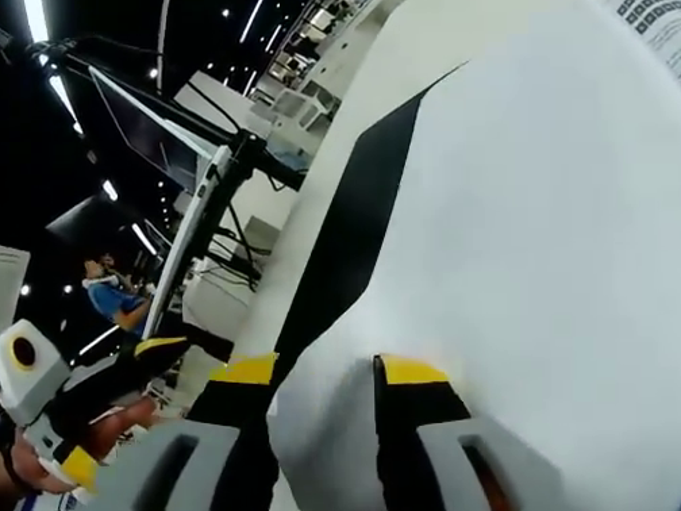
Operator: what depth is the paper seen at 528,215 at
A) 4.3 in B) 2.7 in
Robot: A
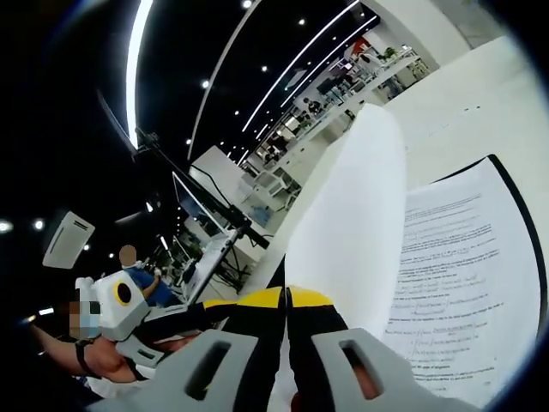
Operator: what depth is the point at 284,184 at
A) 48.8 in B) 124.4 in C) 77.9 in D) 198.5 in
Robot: B
